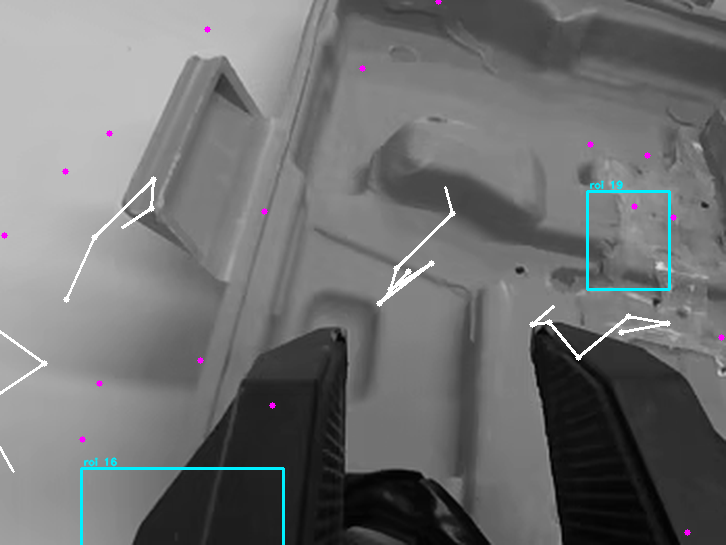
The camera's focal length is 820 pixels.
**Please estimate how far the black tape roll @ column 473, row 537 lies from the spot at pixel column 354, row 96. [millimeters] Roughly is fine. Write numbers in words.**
one hundred eleven millimetres

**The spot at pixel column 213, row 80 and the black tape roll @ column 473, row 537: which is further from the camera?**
the spot at pixel column 213, row 80

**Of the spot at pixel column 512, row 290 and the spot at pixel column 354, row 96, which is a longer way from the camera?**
the spot at pixel column 354, row 96

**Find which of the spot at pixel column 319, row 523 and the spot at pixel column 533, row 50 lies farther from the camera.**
the spot at pixel column 533, row 50

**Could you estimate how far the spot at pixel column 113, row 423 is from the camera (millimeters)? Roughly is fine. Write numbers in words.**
one hundred thirty-four millimetres

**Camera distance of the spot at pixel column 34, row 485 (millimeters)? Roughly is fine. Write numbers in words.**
one hundred twenty-seven millimetres

